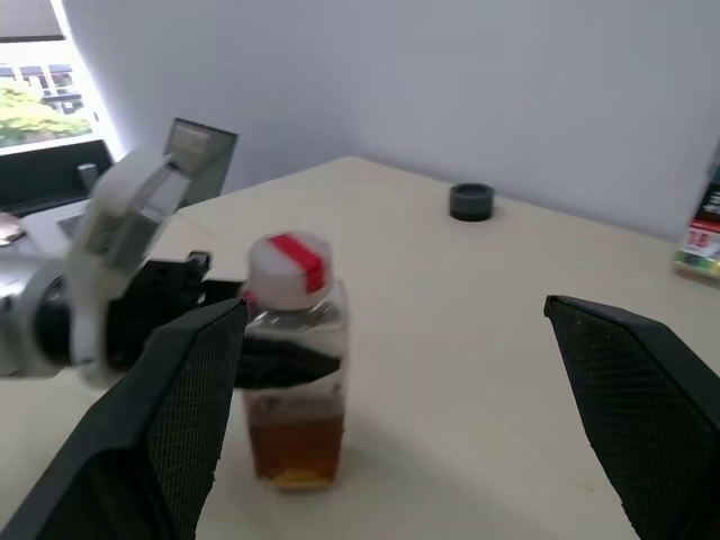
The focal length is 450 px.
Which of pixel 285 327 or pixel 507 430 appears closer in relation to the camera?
pixel 285 327

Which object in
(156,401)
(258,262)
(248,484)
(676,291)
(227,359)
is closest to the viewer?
(156,401)

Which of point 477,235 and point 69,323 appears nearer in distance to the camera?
point 69,323

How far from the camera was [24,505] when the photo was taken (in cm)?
5.3

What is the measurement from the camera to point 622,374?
7.5cm

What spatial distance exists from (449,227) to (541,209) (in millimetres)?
140

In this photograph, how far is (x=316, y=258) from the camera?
0.190 m

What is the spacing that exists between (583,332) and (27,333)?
0.224 metres

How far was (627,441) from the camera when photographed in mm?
74

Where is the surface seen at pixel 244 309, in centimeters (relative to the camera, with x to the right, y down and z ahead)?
(-2.5, 0.9, 10.0)

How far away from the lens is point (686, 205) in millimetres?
499

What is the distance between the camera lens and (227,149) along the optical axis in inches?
32.80

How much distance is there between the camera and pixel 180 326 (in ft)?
0.257

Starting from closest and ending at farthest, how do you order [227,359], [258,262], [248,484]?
1. [227,359]
2. [258,262]
3. [248,484]

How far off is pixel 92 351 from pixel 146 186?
8.0cm

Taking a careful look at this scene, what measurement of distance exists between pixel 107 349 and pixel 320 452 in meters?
0.128

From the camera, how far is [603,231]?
0.548 meters

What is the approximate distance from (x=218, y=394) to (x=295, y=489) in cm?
22.7

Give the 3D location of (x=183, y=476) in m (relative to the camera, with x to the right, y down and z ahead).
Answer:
(-0.026, 0.031, 0.067)

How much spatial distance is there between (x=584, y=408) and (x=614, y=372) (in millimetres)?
14

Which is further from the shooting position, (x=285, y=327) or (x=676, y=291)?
(x=676, y=291)

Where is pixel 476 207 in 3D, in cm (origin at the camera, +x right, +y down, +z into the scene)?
(16.1, -8.4, 58.5)

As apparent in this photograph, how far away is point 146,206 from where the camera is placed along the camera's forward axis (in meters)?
0.176
